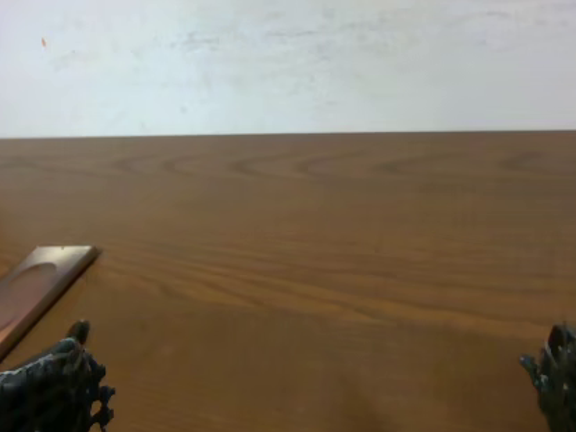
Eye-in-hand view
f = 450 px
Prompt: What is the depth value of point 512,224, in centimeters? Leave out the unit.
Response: 38.0

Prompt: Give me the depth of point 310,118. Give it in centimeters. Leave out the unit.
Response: 63.2

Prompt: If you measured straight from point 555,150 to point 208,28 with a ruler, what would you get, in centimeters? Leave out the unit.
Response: 45.7

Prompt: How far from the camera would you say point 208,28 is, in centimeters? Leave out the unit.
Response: 60.9

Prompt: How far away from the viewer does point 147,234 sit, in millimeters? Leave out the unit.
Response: 481

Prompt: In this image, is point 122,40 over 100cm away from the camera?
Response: No

